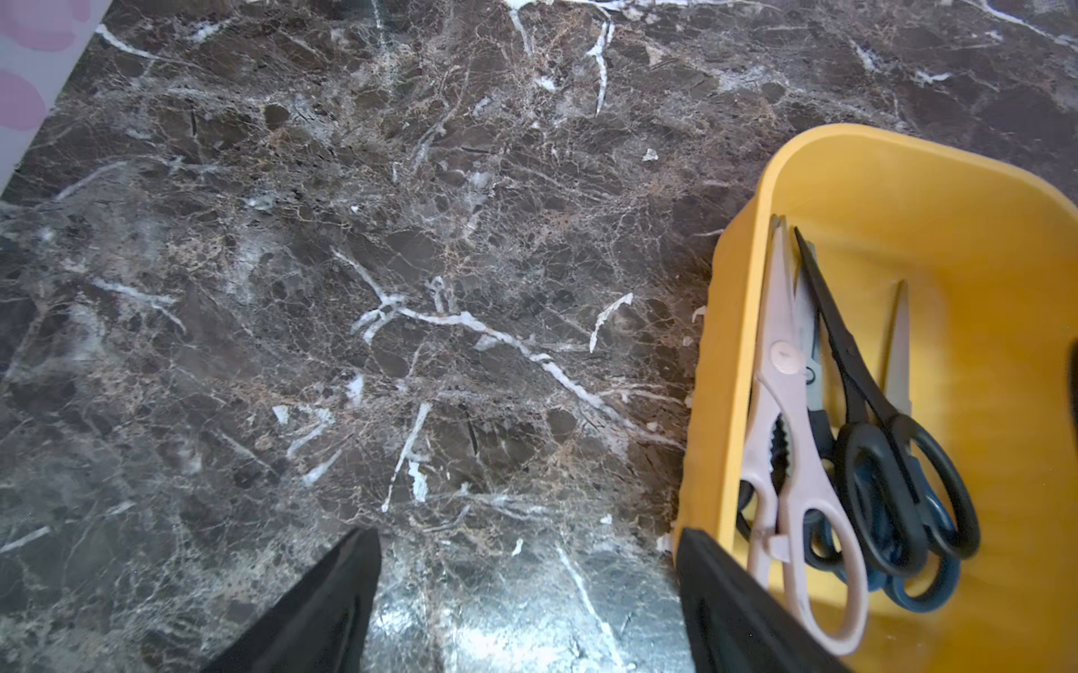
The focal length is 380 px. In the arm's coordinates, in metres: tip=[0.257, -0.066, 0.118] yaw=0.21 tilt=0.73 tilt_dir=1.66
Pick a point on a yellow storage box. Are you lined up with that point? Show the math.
Yellow storage box: at (918, 211)
Going straight down, the gripper lands at: (506, 490)
Gap right in the picture ≈ 0.219 m
Gap up in the picture ≈ 0.136 m
Picture right, in the arm's axes = (cos(yaw), sin(yaw)) = (cos(0.21), sin(0.21)) = (0.978, 0.208)
Picture up, in the arm's axes = (-sin(yaw), cos(yaw)) = (-0.208, 0.978)
Move = gap right × picture right + gap up × picture up = 0.219 × (0.978, 0.208) + 0.136 × (-0.208, 0.978) = (0.186, 0.179) m
Target = tip + move = (0.257, -0.066) + (0.186, 0.179) = (0.443, 0.113) m
Distance to move = √(0.186² + 0.179²) = 0.258 m
Lined up (within 0.02 m)? 0.258 ≥ 0.02, so no
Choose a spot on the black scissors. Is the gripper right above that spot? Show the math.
Black scissors: at (870, 445)
Going straight down, the gripper lands at: (506, 490)
Gap right in the picture ≈ 0.181 m
Gap up in the picture ≈ 0.022 m
Picture right, in the arm's axes = (cos(yaw), sin(yaw)) = (cos(0.21), sin(0.21)) = (0.978, 0.208)
Picture up, in the arm's axes = (-sin(yaw), cos(yaw)) = (-0.208, 0.978)
Move = gap right × picture right + gap up × picture up = 0.181 × (0.978, 0.208) + 0.022 × (-0.208, 0.978) = (0.172, 0.059) m
Target = tip + move = (0.257, -0.066) + (0.172, 0.059) = (0.429, -0.007) m
Distance to move = √(0.172² + 0.059²) = 0.182 m
Lined up (within 0.02 m)? 0.182 ≥ 0.02, so no
